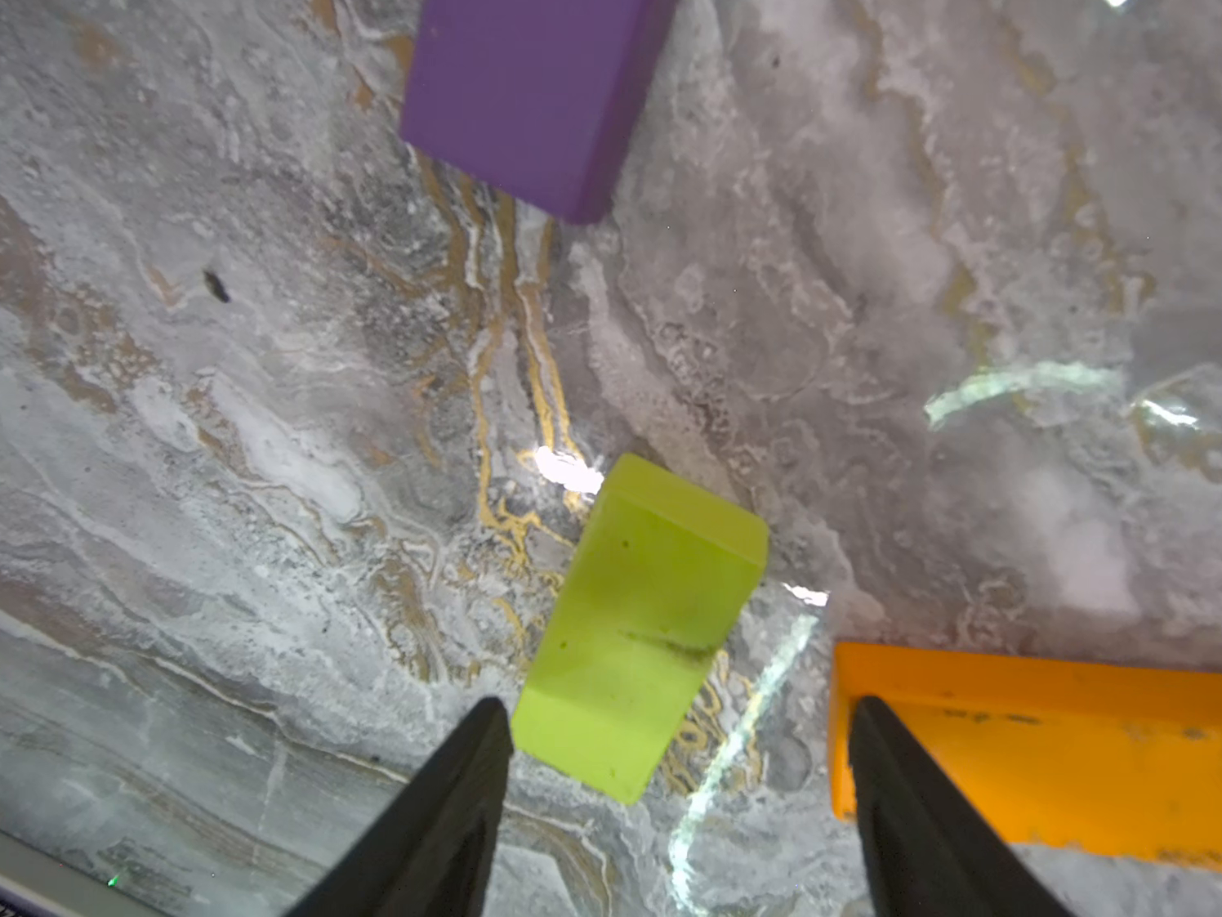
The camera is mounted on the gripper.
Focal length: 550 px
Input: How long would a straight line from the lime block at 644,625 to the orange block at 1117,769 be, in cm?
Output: 8.2 centimeters
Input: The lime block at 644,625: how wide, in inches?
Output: 1.2 inches
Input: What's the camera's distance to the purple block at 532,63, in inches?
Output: 2.9 inches
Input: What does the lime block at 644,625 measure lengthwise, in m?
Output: 0.063 meters
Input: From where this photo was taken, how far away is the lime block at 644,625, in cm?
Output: 9.7 centimeters
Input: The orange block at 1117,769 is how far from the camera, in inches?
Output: 3.6 inches
